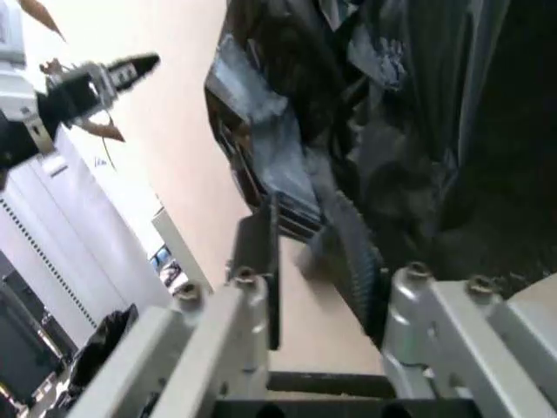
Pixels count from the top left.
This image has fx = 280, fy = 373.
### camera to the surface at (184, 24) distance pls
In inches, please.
Approx. 18.6 inches.

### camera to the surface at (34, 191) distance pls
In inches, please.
Approx. 42.0 inches.

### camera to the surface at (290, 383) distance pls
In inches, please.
Approx. 31.1 inches.

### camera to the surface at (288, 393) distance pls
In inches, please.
Approx. 31.3 inches.

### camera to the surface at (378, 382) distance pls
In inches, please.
Approx. 24.2 inches.

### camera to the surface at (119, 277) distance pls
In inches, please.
Approx. 48.4 inches.

